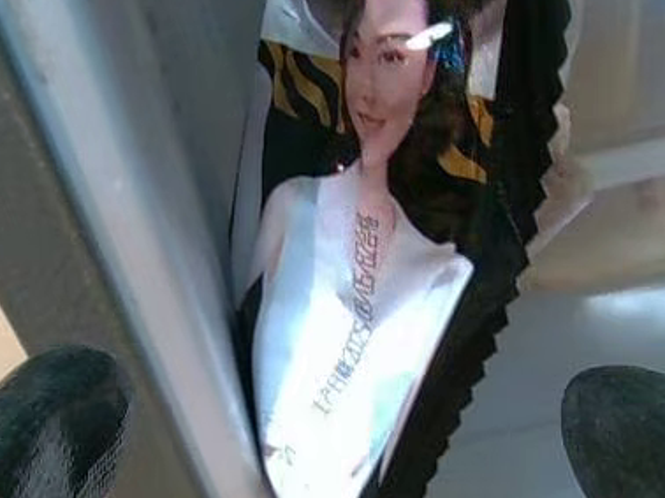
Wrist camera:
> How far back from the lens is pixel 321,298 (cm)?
15.3 cm
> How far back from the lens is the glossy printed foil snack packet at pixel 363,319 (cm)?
14.3 cm
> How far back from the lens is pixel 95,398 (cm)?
8.5 cm
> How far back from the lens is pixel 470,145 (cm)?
11.5 cm
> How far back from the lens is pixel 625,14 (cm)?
23.6 cm
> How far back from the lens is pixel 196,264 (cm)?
16.3 cm
